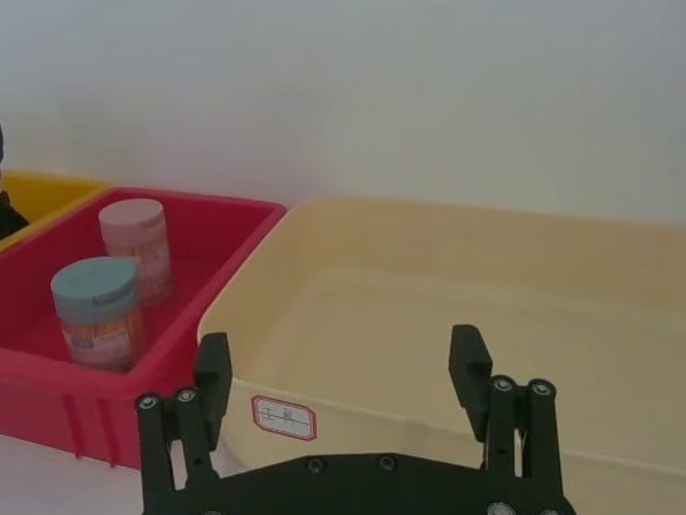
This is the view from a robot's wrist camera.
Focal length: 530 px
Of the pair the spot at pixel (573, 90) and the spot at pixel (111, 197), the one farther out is the spot at pixel (111, 197).
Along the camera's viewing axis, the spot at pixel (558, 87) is 38.5 centimeters out.
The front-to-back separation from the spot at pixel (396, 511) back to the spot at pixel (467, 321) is 32.2 centimeters.
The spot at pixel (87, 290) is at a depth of 30.2 centimeters.
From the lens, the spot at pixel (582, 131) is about 39.6 centimeters away.
